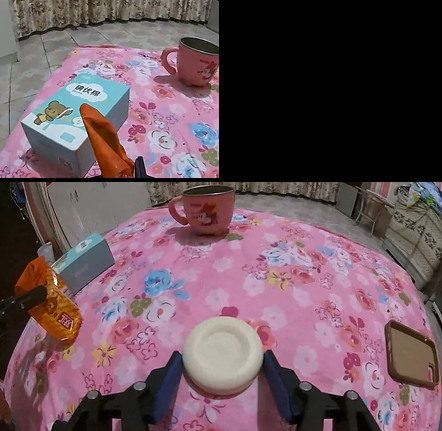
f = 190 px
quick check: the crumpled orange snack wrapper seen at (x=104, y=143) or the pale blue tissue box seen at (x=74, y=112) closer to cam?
crumpled orange snack wrapper
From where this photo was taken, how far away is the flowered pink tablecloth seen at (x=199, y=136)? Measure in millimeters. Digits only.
211
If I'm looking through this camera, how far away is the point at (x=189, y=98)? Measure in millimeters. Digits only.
275
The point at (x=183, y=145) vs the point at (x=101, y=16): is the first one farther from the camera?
no
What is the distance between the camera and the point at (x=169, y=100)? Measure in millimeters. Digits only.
270
